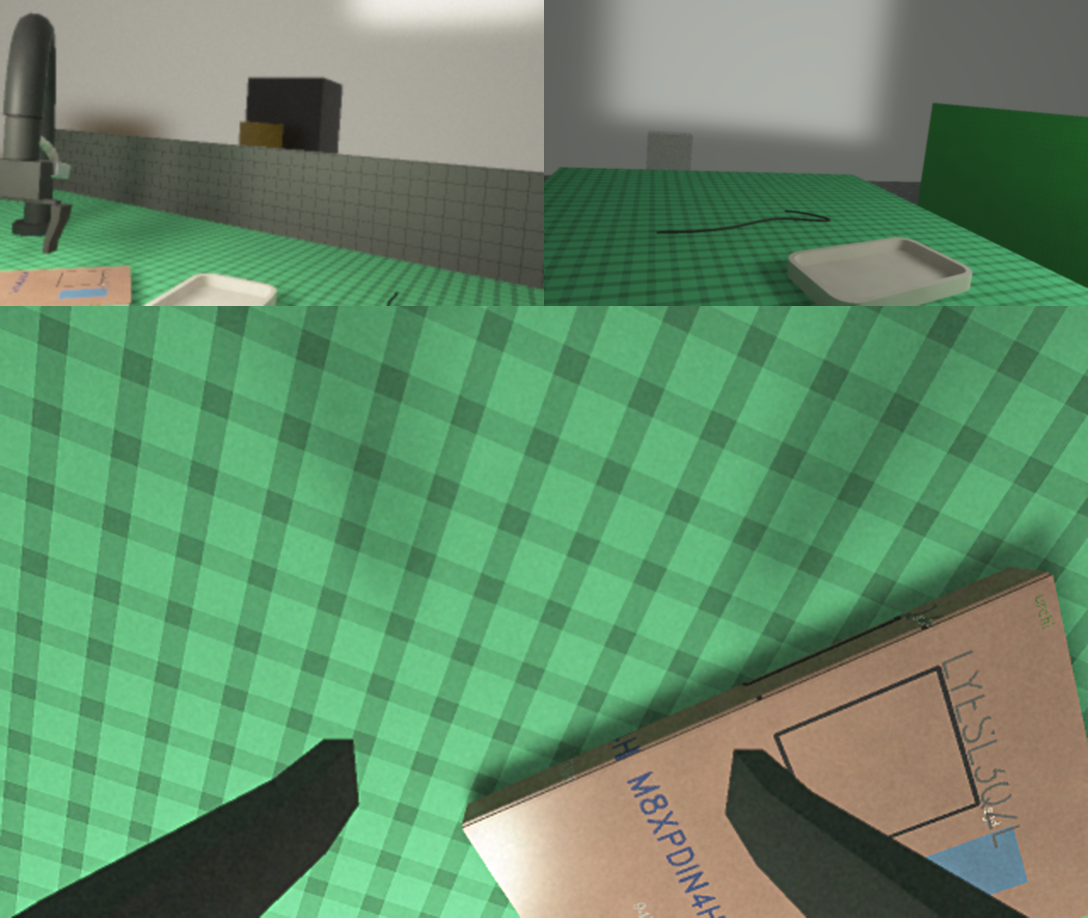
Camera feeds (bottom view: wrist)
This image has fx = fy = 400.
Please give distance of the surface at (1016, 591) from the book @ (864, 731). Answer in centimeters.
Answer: ~6.0 cm
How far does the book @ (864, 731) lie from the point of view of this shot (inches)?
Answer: ~5.3 in
